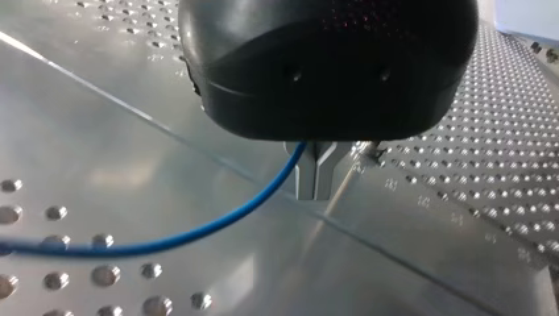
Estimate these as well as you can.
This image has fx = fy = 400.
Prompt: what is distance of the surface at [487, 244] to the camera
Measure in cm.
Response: The camera is 21.4 centimeters from the surface at [487, 244].

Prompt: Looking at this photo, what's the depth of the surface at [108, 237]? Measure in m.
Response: 0.141 meters or so.

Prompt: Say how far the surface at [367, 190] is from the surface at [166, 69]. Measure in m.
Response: Roughly 0.138 meters in a straight line.

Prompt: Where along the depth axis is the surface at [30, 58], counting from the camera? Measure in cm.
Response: The surface at [30, 58] sits about 20.3 centimeters away.

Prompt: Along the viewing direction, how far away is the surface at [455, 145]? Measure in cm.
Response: 29.4 centimeters, roughly.

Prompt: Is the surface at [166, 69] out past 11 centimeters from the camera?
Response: yes

